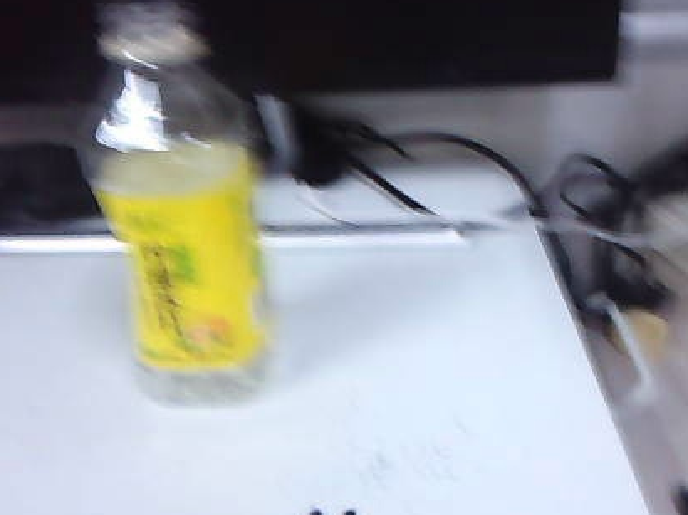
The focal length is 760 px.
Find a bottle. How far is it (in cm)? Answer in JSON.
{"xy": [166, 156], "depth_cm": 28.2}
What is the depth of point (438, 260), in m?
0.444
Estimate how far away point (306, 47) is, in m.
0.477
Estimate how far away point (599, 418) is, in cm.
31.4
